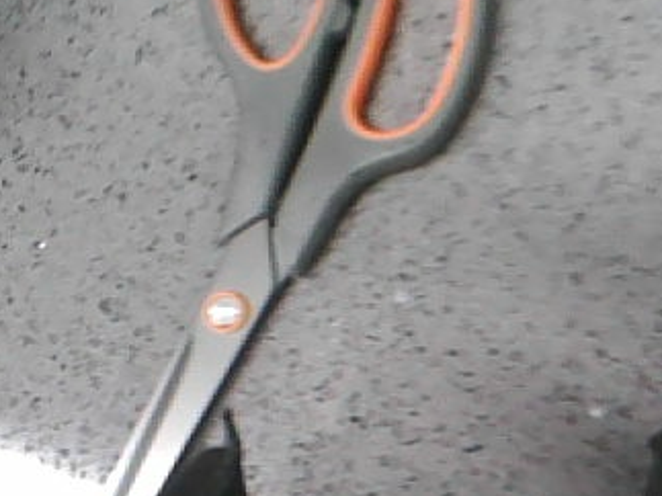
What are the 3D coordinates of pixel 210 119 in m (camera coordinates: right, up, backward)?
(-0.031, 0.034, -0.270)

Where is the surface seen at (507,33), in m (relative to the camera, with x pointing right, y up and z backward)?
(0.046, 0.057, -0.262)

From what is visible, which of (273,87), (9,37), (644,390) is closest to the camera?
(644,390)

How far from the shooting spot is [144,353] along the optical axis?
259 millimetres

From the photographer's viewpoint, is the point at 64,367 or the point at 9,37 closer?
the point at 64,367

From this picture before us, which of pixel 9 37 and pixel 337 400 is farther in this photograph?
pixel 9 37

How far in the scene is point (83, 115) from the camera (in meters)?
0.276

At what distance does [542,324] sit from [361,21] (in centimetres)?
9.0

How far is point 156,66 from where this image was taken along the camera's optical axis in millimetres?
276

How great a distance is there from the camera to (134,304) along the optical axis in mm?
262

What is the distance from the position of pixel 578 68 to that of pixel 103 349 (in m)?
0.141

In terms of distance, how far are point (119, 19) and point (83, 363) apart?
93 mm

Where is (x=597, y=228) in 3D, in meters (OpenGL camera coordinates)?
(0.067, 0.005, -0.246)

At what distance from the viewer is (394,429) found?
24.4cm

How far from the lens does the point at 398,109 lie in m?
0.261

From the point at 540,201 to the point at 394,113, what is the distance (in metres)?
0.044

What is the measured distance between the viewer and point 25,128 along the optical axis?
10.95 inches

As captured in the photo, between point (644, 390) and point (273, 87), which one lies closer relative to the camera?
point (644, 390)

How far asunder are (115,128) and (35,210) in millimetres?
29

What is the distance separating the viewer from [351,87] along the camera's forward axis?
9.98 inches

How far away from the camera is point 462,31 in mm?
251

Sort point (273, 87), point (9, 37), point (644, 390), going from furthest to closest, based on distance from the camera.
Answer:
point (9, 37), point (273, 87), point (644, 390)

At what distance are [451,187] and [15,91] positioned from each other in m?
0.120
